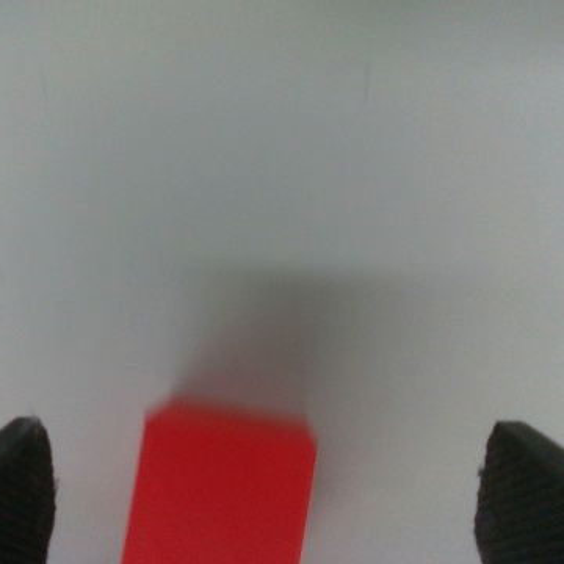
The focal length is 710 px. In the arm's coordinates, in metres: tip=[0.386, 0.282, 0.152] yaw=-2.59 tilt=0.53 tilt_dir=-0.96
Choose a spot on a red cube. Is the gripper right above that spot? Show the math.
Red cube: pixel (227, 459)
Going straight down, the gripper lands at: (256, 450)
Gap right in the image ≈ -0.009 m
Gap up in the image ≈ -0.003 m
Image right, in the arm's axes = (cos(yaw), sin(yaw)) = (cos(-2.59), sin(-2.59)) = (-0.852, -0.524)
Image up, in the arm's axes = (-sin(yaw), cos(yaw)) = (0.524, -0.852)
Move = gap right × image right + gap up × image up = -0.009 × (-0.852, -0.524) + (-0.003) × (0.524, -0.852) = (0.006, 0.007) m
Target = tip + move = (0.386, 0.282) + (0.006, 0.007) = (0.392, 0.289) m
Distance to move = √(0.006² + 0.007²) = 0.009 m
Lined up (within 0.02 m)? 0.009 < 0.02, so yes
